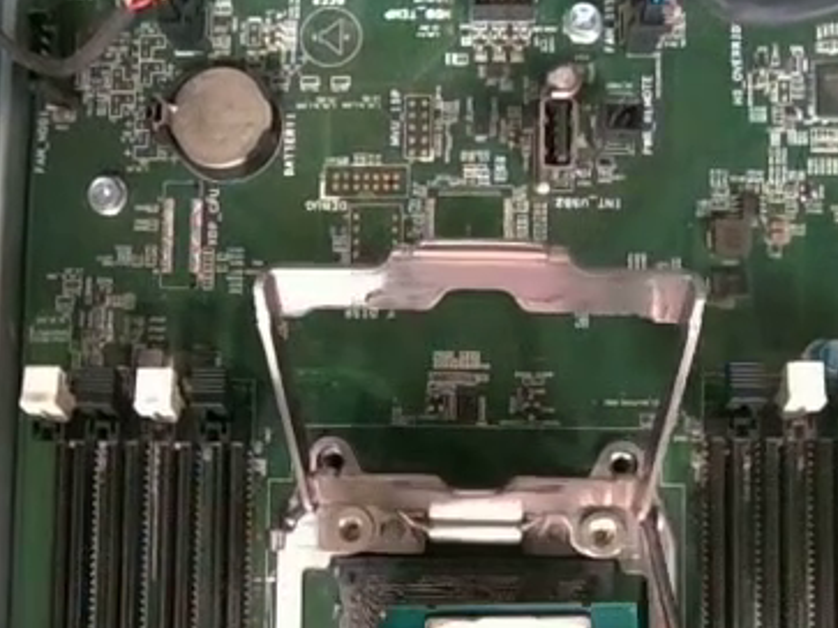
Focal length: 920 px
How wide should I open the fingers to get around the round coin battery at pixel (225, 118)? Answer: 2.4 cm
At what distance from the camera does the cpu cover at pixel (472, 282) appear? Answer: 17.9 cm
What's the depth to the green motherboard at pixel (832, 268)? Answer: 17.8 cm
